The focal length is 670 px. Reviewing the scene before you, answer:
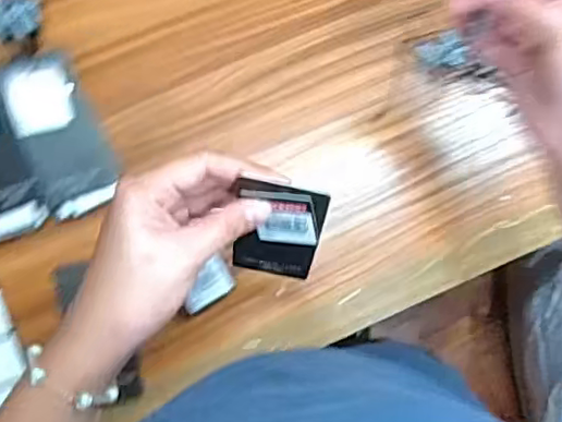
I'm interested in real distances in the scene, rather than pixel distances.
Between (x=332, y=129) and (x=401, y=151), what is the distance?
0.061 metres

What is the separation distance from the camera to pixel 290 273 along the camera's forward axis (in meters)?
0.424

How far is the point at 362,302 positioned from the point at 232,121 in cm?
18.2

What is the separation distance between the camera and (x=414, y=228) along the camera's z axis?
0.548 m

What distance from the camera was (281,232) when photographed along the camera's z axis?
384mm

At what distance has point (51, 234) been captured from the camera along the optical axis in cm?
53.2

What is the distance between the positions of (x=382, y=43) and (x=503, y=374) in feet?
3.372

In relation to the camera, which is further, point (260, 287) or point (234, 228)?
point (260, 287)

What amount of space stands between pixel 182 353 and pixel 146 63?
23.1 cm

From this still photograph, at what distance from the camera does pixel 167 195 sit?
0.342 meters

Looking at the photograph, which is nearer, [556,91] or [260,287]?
[556,91]

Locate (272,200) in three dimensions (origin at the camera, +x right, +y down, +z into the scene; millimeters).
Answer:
(-3, -6, 357)

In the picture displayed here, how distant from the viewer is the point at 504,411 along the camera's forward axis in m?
1.358

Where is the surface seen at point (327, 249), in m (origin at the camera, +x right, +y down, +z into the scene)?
(0.039, 0.031, 0.539)

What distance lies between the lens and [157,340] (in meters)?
0.519

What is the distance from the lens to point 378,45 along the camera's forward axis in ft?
1.853

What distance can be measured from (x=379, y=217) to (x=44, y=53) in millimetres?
295

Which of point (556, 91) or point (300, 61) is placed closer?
point (556, 91)

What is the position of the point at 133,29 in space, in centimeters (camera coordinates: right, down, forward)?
(-11.9, -14.9, 55.8)

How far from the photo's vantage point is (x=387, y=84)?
1.833 feet

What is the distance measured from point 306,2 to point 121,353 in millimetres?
364
